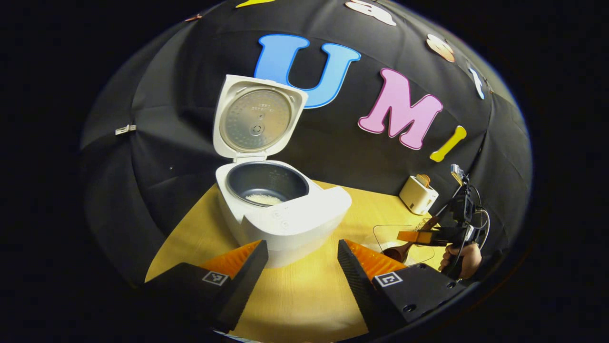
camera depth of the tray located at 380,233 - 47cm
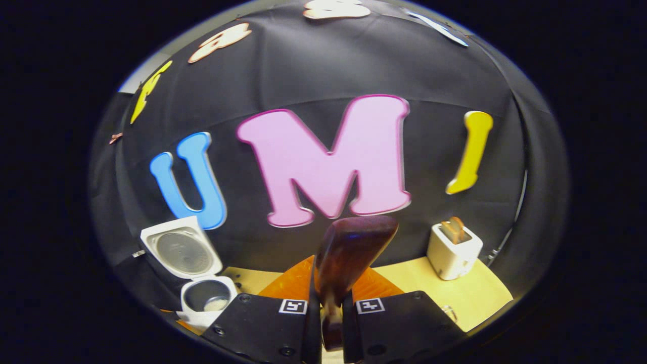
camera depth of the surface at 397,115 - 27cm
